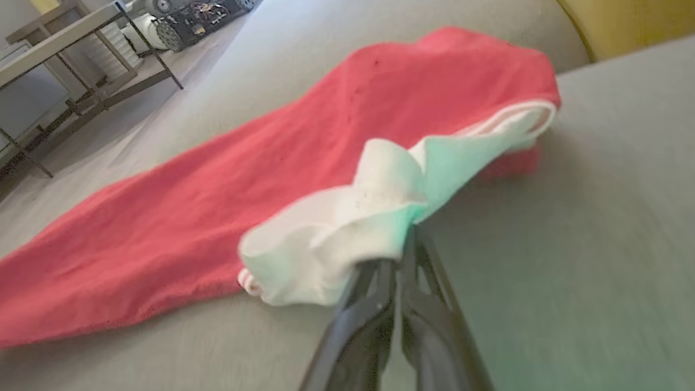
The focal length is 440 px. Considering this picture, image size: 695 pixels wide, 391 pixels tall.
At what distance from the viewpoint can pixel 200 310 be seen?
237mm

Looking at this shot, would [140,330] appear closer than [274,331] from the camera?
No

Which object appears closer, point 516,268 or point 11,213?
point 516,268

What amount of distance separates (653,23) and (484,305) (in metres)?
0.356

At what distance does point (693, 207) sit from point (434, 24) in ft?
1.293

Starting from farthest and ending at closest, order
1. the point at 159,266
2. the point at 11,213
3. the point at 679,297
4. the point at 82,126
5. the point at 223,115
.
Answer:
the point at 82,126 > the point at 11,213 > the point at 223,115 > the point at 159,266 > the point at 679,297

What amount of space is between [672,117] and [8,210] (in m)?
2.476

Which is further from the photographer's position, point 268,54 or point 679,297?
point 268,54

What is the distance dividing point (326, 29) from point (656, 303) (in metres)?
0.559

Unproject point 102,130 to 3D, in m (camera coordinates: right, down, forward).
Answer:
(-1.235, -0.330, 2.358)

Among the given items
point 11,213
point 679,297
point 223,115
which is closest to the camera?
point 679,297

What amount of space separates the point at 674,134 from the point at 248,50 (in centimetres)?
65.8

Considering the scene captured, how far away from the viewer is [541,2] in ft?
1.526

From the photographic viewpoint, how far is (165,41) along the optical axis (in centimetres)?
317.2

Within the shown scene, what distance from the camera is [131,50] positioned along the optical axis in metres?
3.373

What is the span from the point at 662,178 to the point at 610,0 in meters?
0.302

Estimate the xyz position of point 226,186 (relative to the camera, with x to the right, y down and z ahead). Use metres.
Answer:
(-0.067, -0.005, 0.254)

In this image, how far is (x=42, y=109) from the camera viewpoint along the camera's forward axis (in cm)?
253.1

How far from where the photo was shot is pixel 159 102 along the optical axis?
2.291 metres

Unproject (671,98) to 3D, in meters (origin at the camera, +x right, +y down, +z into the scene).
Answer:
(0.163, -0.049, 0.204)

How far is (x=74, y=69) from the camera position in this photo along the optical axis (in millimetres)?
2847

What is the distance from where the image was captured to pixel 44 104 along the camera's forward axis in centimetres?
254.8

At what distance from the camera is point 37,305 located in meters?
0.244
